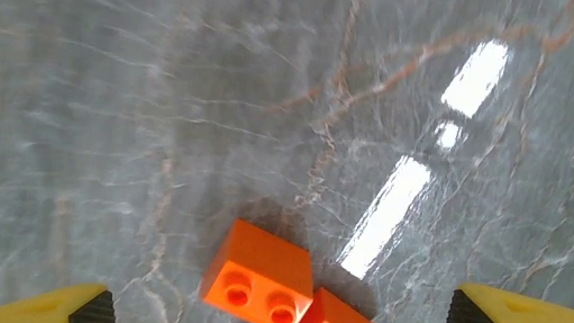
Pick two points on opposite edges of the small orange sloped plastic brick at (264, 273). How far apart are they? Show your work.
True size ≈ 3.1 cm
Edge pixels: (243, 318), (282, 239)
Size in pixels = √((282 − 243)² + (318 − 239)²) = 88 px
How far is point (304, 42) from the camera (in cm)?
14.5
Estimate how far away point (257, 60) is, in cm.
14.7
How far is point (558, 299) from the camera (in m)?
0.173
